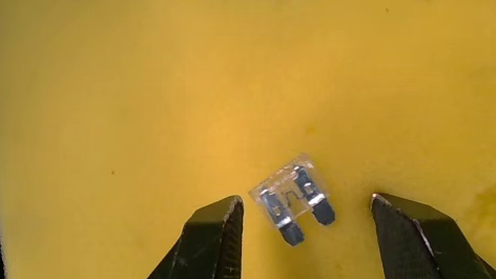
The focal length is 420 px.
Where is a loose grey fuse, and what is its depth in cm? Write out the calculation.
Pixel: (295, 202)
Edge pixels: (270, 219), (320, 187)
Size in pixels = √((320 - 270)² + (219 - 187)²) = 59 px
True size ≈ 1.6 cm
Distance from the camera = focal length × true size / size in pixels = 420 × 1.6 / 59 = 11.4 cm
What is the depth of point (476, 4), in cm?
9.6
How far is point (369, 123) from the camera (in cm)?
10.3
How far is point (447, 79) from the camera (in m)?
0.096
